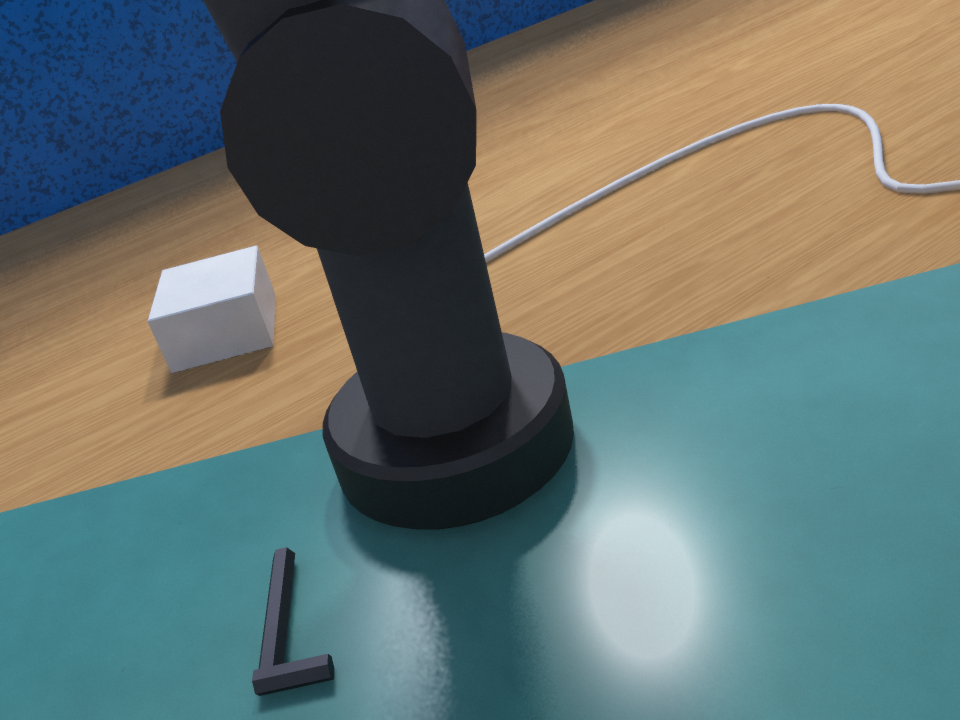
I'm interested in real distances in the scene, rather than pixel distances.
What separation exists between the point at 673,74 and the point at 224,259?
1.531 feet

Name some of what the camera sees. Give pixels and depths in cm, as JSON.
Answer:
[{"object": "box", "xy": [213, 309], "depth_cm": 55.6}]

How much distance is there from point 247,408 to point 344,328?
154mm

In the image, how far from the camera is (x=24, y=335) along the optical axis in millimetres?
666

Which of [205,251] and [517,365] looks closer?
[517,365]

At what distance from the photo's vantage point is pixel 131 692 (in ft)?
1.187

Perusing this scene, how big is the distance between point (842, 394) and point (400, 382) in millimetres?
200

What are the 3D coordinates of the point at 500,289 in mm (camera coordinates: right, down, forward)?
(13, -43, 577)

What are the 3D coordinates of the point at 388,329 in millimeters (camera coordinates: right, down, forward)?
(-36, -12, 374)

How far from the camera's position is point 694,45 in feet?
3.011

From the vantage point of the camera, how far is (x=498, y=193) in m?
0.706

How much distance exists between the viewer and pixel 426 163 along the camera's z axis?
1.059 ft

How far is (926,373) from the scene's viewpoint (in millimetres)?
424

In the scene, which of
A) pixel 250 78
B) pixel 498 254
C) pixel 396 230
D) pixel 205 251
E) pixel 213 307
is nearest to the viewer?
pixel 250 78

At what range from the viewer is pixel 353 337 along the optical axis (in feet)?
1.276

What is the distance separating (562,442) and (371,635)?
0.117 metres

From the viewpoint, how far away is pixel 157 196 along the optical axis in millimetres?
868

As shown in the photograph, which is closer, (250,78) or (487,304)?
(250,78)
